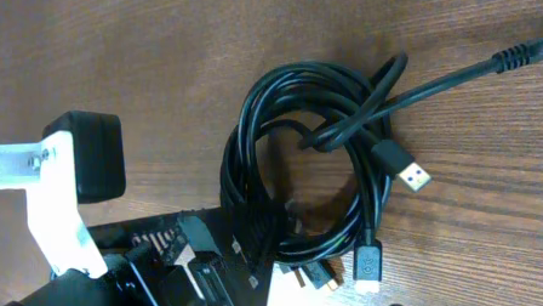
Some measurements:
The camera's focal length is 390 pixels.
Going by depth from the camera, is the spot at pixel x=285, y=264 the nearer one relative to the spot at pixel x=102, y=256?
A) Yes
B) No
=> B
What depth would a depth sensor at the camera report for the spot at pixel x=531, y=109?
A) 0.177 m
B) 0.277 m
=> A
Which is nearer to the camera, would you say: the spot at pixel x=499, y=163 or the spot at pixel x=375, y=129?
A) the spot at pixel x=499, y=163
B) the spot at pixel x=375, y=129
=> A
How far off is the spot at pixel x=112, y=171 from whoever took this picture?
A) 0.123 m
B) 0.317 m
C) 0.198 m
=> C
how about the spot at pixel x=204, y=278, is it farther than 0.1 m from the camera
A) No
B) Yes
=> B
